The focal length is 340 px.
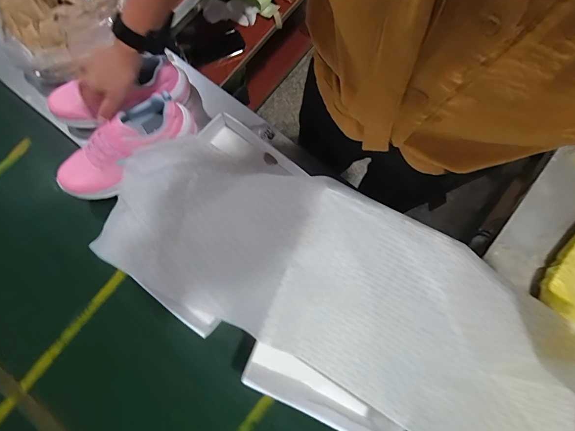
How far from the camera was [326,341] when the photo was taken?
506mm

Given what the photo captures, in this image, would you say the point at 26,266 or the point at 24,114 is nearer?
the point at 26,266

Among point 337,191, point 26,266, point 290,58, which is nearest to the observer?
point 337,191

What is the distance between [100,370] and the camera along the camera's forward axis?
75.7cm

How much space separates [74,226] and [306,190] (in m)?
0.582

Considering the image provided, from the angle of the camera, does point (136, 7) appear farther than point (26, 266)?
No

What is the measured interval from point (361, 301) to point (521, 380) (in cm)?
23.0

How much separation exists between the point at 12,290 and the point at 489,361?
0.896 metres

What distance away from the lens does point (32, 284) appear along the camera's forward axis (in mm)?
719

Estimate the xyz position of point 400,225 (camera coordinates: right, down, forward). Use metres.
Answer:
(0.167, 0.014, 0.513)

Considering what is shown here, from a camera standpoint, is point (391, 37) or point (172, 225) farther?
point (172, 225)

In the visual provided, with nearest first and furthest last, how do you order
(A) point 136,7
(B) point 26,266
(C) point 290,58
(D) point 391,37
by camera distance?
1. (D) point 391,37
2. (A) point 136,7
3. (B) point 26,266
4. (C) point 290,58

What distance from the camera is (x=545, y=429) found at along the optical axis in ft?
1.561

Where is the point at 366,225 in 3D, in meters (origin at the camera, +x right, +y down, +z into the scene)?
(0.117, 0.014, 0.512)

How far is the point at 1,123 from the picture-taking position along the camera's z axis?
84.6 cm

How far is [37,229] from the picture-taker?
726mm

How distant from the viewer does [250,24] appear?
40.85 inches

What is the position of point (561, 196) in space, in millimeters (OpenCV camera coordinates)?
(540, -39, 700)

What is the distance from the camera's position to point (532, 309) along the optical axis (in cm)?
56.5

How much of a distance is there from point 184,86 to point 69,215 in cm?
41.4

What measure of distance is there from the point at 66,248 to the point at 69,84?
0.376 m

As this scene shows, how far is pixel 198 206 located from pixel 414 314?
379mm

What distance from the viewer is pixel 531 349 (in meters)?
0.532
